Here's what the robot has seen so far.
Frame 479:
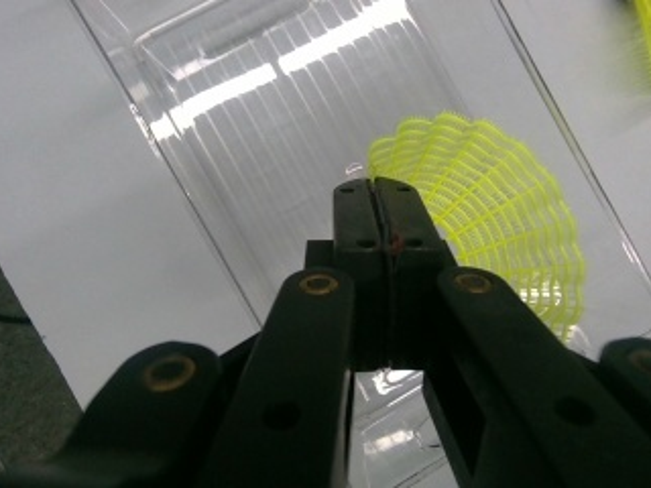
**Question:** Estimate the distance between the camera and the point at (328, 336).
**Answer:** 6.6 centimeters.

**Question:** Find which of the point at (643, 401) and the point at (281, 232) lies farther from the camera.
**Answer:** The point at (281, 232).

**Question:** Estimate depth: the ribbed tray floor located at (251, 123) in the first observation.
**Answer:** 25.3 centimeters.

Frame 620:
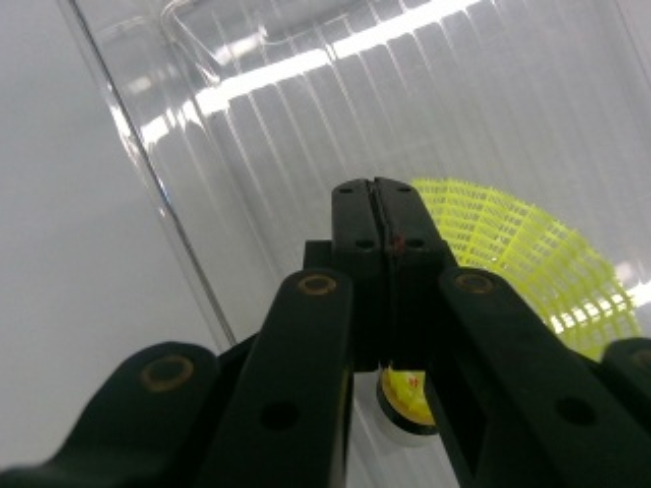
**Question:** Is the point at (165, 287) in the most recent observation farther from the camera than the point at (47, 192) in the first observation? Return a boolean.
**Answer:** False

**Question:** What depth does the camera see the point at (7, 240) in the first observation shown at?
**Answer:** 25.0 centimeters.

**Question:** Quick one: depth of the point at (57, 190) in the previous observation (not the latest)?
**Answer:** 25.0 centimeters.

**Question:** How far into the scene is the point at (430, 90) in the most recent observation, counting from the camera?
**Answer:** 15.7 centimeters.

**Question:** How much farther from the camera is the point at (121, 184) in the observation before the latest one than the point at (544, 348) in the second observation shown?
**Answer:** 18.8 centimeters.

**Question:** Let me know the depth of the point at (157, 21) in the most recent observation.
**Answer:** 15.9 centimeters.

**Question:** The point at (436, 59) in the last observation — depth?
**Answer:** 15.6 centimeters.

